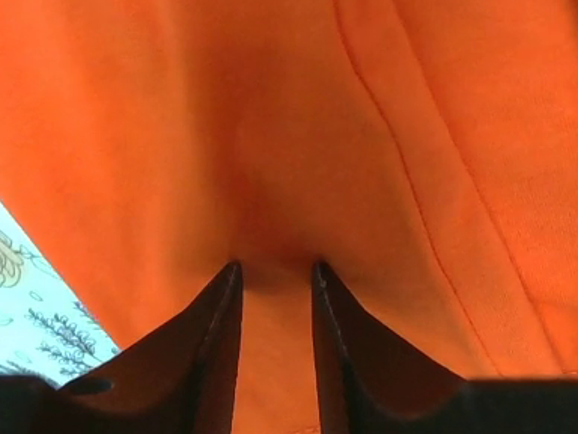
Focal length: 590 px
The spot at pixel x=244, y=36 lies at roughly 11.3 cm from the camera.
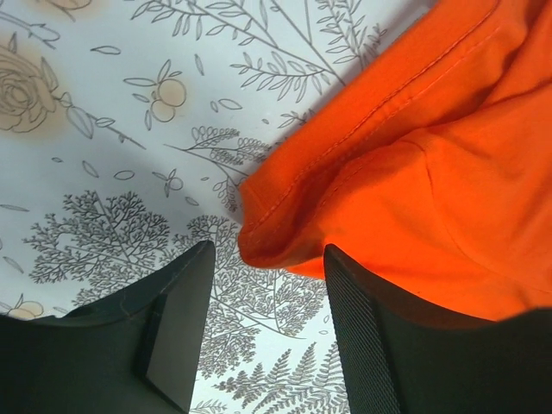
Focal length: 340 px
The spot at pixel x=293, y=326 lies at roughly 20.9 cm from the camera.
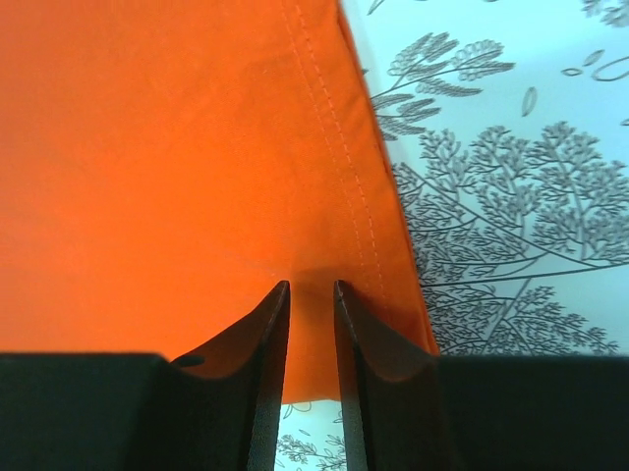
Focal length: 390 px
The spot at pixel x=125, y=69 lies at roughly 15.9 cm from the camera.
